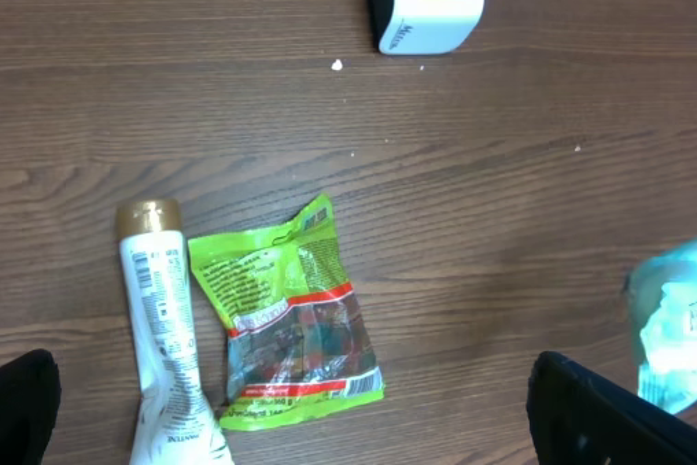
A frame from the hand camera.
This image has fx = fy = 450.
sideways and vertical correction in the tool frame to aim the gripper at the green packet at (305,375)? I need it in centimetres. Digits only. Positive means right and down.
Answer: 1.4, 18.4
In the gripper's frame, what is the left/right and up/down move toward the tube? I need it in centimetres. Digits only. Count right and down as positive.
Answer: -7.3, 19.7
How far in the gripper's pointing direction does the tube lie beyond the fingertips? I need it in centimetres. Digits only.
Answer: 13.6
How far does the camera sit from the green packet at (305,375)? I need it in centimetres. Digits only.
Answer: 34.0
